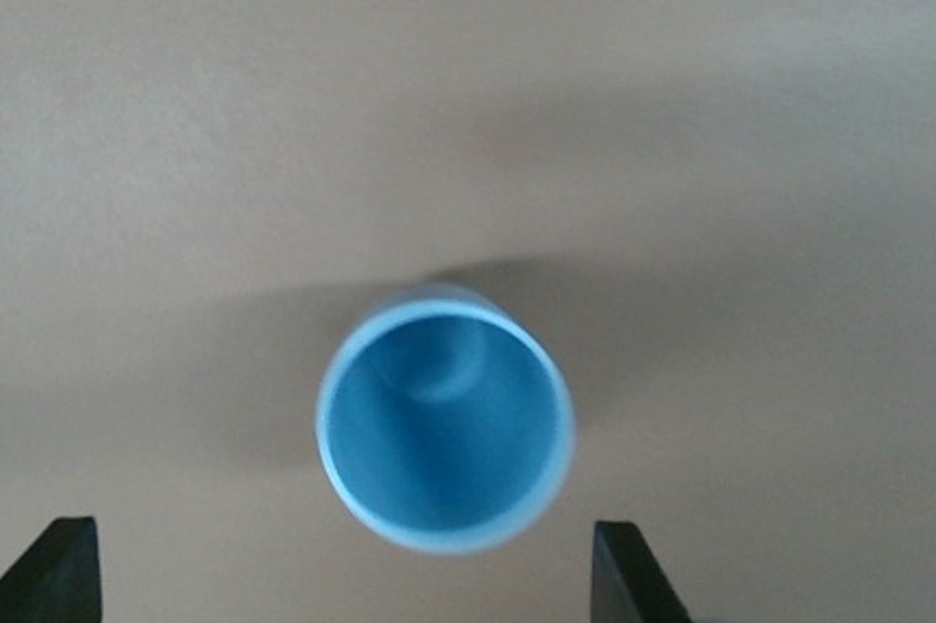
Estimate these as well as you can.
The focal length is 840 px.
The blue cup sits 18.4cm from the gripper's fingertips.
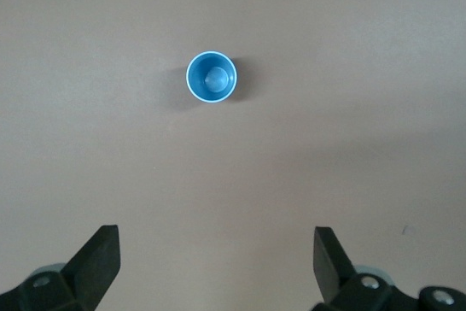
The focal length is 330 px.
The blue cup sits 45.0cm from the gripper's fingertips.
